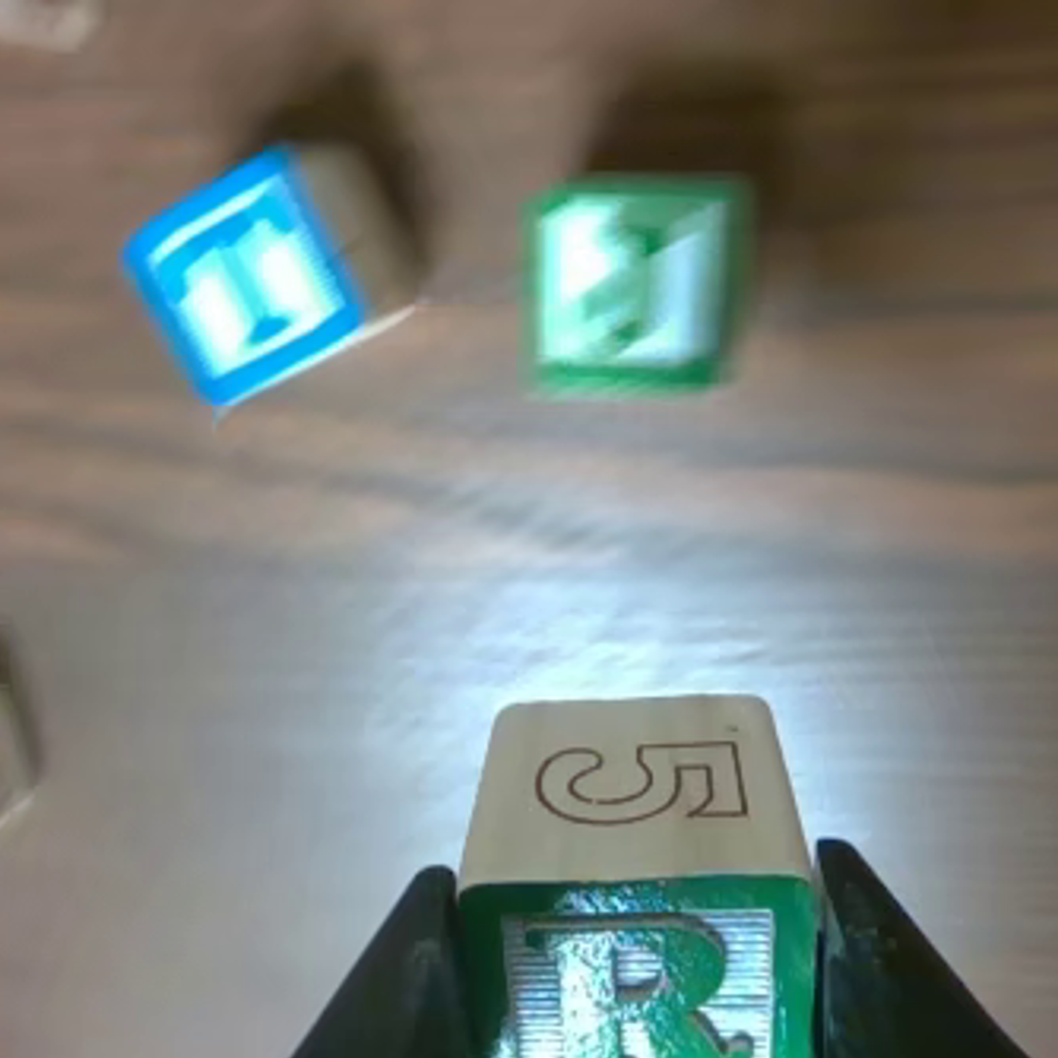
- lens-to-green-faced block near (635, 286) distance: 152 millimetres
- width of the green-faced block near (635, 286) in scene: 33 millimetres
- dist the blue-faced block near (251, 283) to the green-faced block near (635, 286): 61 millimetres
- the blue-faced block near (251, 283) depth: 162 millimetres
